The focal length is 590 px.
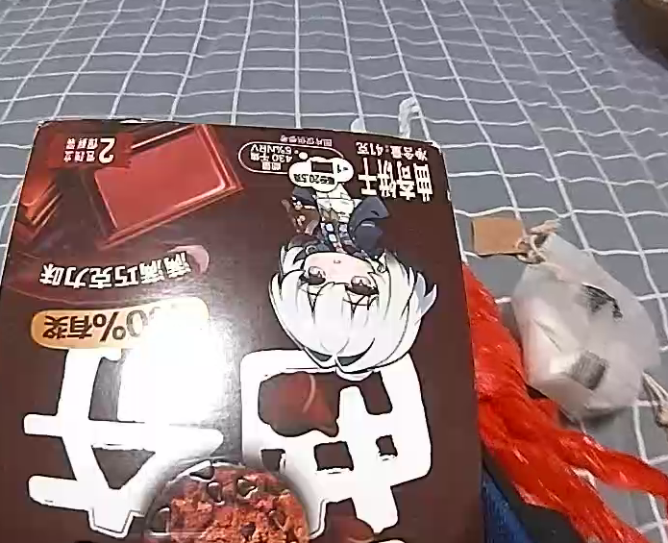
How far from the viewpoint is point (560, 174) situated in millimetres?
352

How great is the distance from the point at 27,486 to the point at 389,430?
0.06m

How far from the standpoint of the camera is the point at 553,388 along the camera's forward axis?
213 millimetres

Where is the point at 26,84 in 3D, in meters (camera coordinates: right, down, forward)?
(-0.236, -0.152, 0.405)

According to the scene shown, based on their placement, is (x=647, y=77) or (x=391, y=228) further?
(x=647, y=77)

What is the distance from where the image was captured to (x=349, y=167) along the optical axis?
0.12 m

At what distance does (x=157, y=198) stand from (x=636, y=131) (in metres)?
0.42

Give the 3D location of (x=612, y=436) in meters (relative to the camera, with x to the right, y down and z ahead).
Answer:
(0.120, 0.067, 0.224)

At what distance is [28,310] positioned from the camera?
9.1cm

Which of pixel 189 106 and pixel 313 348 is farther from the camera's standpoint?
pixel 189 106

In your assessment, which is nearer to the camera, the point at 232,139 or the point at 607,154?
the point at 232,139

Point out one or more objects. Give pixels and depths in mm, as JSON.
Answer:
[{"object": "dark brown biscuit box", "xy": [218, 465], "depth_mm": 87}]

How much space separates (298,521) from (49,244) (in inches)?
2.54

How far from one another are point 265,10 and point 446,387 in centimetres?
51.7

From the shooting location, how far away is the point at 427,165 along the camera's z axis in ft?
0.41

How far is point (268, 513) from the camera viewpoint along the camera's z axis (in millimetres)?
85

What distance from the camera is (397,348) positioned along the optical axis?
0.10m

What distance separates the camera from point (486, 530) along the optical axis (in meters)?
0.09
